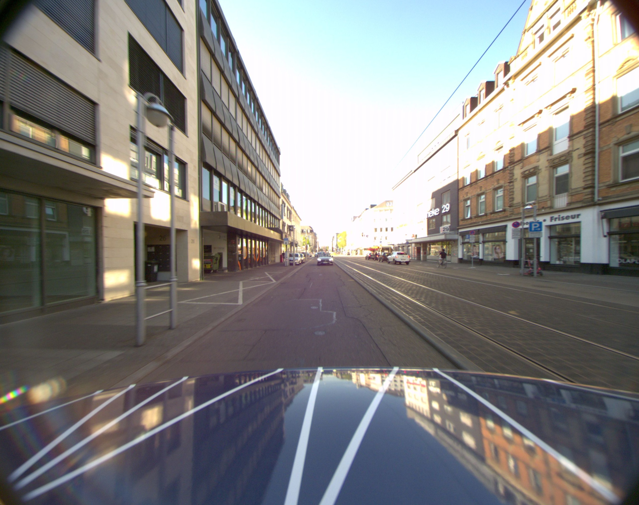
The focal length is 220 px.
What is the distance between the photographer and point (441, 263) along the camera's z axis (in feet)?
70.7

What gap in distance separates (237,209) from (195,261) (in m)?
6.84

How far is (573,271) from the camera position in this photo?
1468 centimetres

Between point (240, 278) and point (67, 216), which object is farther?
point (240, 278)

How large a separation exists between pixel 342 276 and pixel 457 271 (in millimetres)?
9561

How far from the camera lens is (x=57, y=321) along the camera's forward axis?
5.45 m

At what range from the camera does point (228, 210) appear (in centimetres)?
1584

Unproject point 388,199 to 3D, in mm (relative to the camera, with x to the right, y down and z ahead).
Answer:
(23459, -19321, 77920)

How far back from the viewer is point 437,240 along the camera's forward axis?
35.6 m

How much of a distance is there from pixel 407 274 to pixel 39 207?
1506cm

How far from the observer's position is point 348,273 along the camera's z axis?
50.7 feet

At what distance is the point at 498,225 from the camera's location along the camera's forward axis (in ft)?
69.4

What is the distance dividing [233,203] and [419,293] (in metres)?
14.7

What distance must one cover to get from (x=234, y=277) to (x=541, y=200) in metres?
22.8

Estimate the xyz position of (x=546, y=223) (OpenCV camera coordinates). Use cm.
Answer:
(1646, -230, 1635)

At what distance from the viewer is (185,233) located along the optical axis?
430 inches

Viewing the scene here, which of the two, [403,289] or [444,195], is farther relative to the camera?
[444,195]

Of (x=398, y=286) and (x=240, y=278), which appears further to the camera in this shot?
(x=240, y=278)

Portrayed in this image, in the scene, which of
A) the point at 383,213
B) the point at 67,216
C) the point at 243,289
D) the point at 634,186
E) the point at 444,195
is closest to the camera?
the point at 67,216

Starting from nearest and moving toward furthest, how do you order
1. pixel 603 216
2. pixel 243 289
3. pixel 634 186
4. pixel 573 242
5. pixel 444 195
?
pixel 243 289, pixel 634 186, pixel 603 216, pixel 573 242, pixel 444 195

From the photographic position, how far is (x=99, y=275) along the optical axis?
6682 millimetres

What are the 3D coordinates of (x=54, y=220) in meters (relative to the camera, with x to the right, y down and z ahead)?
(-8.16, -1.06, 6.89)

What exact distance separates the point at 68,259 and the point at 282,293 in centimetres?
686
